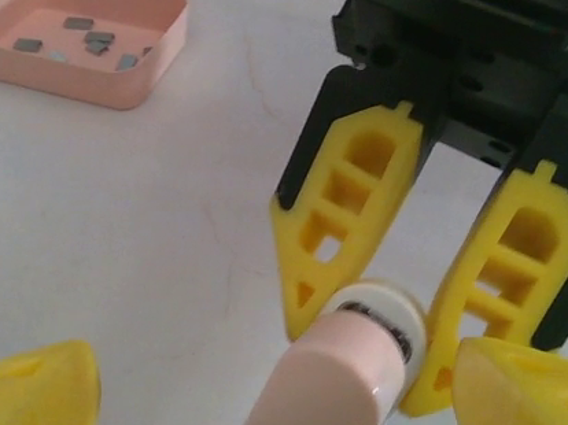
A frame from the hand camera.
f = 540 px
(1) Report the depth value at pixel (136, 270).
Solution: Roughly 0.344 meters.
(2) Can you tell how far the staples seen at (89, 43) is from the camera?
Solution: Maybe 0.487 meters.
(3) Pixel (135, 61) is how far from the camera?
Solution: About 0.475 meters from the camera.
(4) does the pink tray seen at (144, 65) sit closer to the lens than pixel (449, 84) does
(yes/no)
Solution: No.
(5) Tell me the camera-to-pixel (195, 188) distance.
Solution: 0.390 meters, roughly.
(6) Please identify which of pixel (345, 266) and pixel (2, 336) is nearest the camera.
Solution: Should be pixel (345, 266).
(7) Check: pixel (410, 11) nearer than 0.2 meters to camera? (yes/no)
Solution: Yes.
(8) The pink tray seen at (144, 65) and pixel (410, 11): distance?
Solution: 0.339 meters
